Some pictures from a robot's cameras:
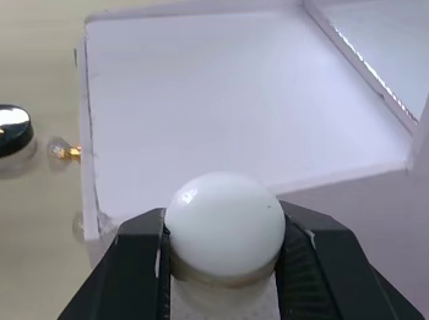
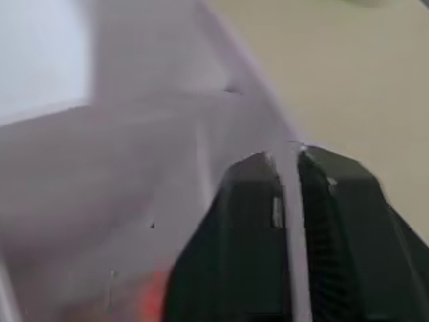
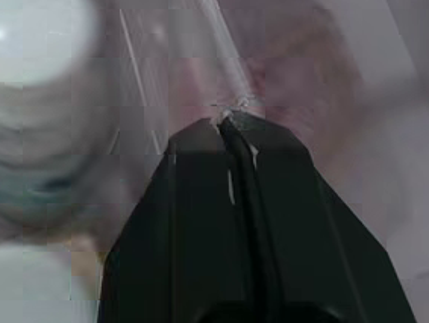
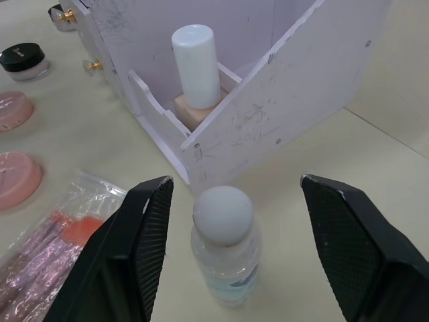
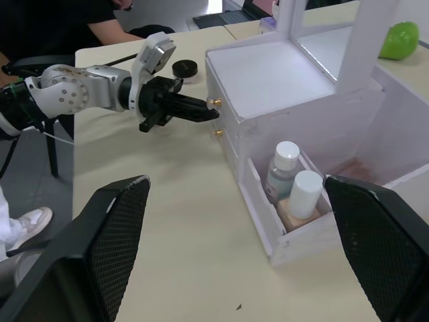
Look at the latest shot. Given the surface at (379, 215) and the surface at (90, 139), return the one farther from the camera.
the surface at (90, 139)
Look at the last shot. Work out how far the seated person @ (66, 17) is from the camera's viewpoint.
around 33.7 inches
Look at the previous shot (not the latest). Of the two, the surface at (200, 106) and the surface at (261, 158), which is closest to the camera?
the surface at (200, 106)
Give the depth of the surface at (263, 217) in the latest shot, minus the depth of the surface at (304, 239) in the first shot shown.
8.7 inches
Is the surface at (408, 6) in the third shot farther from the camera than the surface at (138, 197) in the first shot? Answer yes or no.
yes
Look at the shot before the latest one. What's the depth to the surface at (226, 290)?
around 5.3 inches
